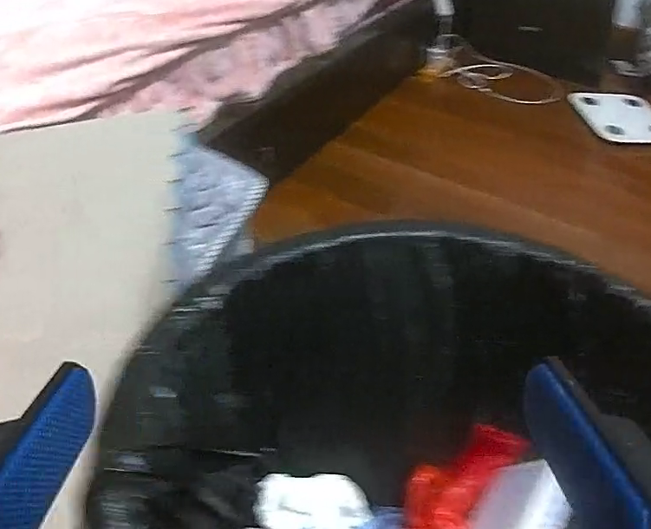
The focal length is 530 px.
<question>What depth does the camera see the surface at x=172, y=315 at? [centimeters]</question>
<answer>That's 28.2 centimeters.</answer>
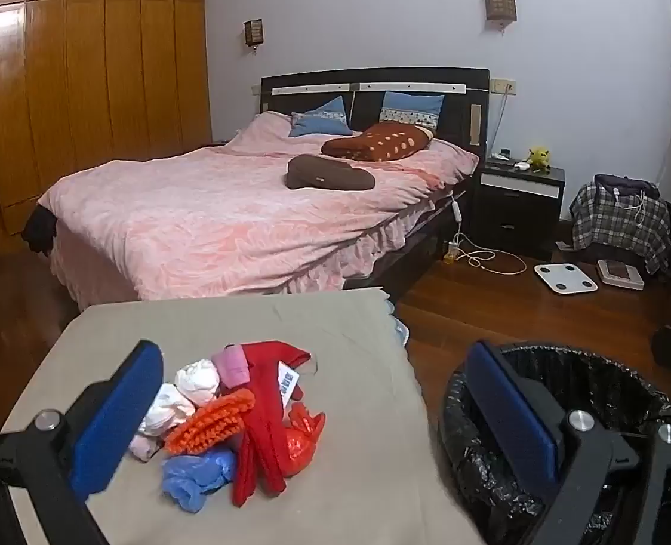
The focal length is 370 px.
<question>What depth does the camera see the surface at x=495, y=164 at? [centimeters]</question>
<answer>That's 192.2 centimeters.</answer>
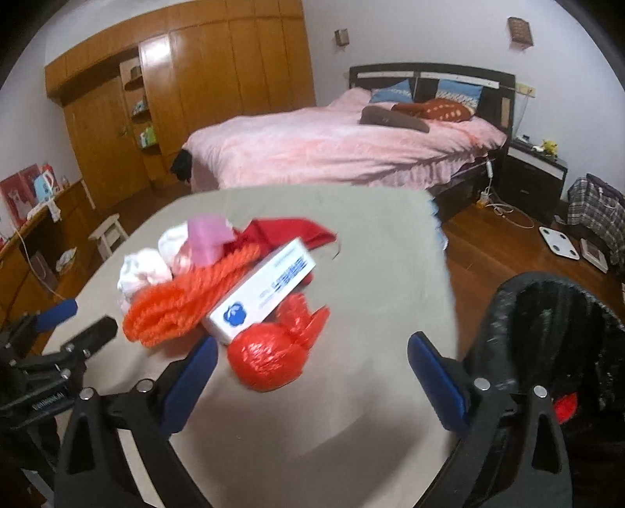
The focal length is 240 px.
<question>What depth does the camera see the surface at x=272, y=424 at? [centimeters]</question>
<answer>That's 14.3 centimeters.</answer>
